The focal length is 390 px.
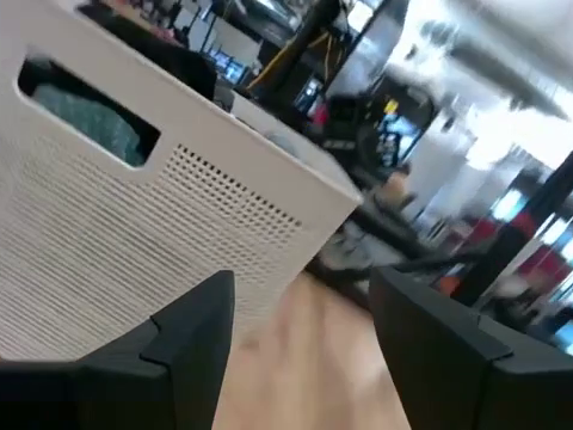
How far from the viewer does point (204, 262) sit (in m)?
0.211

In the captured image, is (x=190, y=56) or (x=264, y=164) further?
(x=190, y=56)

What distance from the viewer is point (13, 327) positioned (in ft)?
0.793

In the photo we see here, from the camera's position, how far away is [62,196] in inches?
8.28

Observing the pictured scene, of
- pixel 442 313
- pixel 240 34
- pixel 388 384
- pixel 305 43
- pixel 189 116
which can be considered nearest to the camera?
pixel 442 313

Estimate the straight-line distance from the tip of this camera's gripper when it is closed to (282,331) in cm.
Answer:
40.8

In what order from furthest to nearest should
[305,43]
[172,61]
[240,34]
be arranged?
[240,34] > [305,43] > [172,61]

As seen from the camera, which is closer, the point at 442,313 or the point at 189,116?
the point at 442,313

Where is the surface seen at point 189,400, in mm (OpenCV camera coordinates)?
(-17, 31, 64)

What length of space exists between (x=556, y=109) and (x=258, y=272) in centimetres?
461.6

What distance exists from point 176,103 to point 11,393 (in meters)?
0.172

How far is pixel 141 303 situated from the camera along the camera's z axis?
0.224m

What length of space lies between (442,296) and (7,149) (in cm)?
23.0

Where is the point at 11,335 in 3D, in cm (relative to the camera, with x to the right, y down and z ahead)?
(-18.1, 7.9, 24.4)

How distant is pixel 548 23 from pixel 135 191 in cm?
445.7

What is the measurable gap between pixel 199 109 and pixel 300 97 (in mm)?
1143

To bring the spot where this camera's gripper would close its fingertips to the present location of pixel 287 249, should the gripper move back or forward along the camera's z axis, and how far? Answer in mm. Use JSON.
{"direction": "forward", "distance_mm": 95}

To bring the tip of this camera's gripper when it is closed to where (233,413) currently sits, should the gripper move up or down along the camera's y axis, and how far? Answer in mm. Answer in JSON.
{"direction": "down", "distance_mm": 153}

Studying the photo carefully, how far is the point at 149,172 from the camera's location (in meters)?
0.200

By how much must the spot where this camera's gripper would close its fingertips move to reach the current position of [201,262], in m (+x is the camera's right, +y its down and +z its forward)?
(-0.053, 0.006, 0.101)

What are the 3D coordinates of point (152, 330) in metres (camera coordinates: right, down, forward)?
(-0.024, 0.020, 0.067)

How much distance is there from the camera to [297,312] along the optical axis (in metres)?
0.570

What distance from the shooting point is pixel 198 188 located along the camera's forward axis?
0.653ft

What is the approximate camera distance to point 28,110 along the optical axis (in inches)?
7.81

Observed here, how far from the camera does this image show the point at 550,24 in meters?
3.536

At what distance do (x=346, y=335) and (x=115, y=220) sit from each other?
1.544 ft
